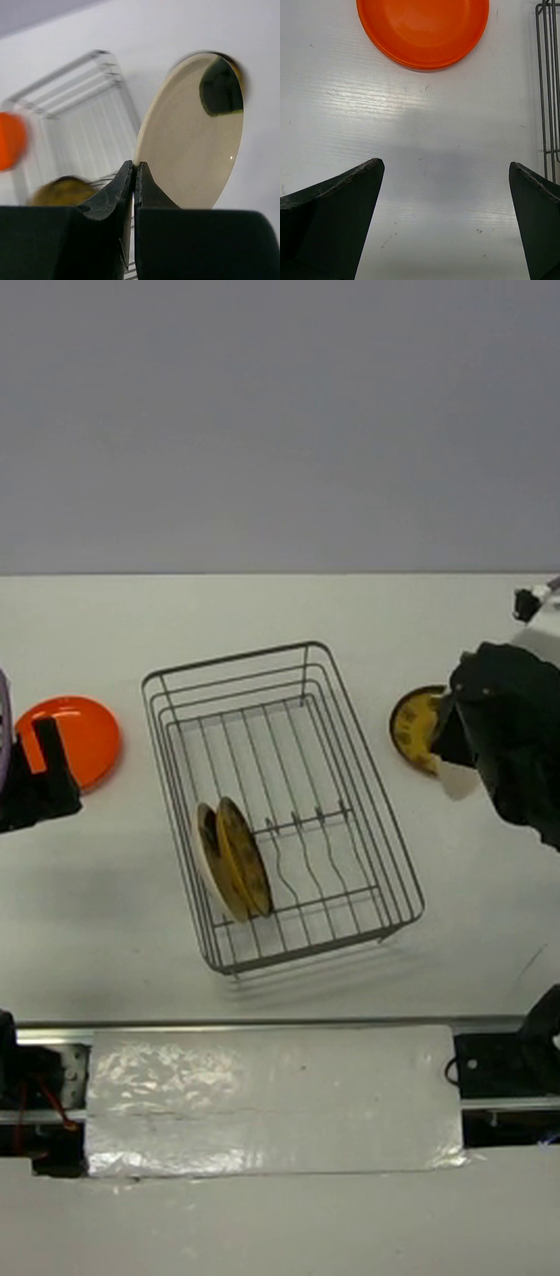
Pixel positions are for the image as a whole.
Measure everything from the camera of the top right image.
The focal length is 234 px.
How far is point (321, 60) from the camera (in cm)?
26.9
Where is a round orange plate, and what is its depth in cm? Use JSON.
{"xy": [423, 25], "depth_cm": 28.2}
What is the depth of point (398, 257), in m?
0.310
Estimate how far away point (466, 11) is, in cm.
28.8
